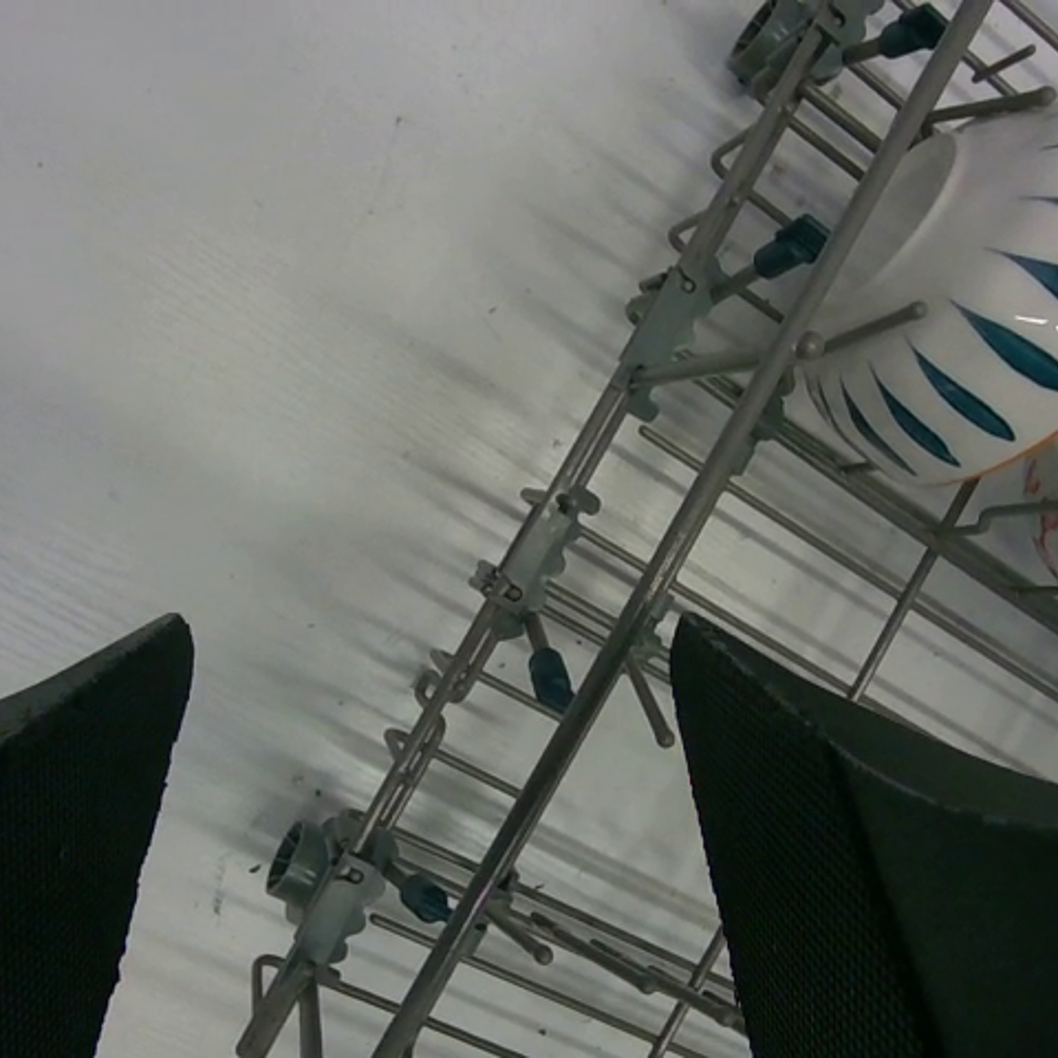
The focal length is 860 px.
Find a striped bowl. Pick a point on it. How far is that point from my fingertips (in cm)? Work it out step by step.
Where the fingertips would meet: pixel (420, 678), depth ≈ 14.8 cm
Striped bowl: pixel (1015, 225), depth ≈ 19.9 cm
Forward = object depth - fingertip depth = 19.9 - 14.8 = 5.1 cm
Right of the fingertips ≈ 13.6 cm
Down from the fingertips ≈ -9.7 cm
Straight-line distance = √(forward² + right² + down²) = √(5.1² + 13.6² + (-9.7)²) = 17.5 cm
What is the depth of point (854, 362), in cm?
23.1
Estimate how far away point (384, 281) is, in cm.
29.6
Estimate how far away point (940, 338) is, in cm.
20.9
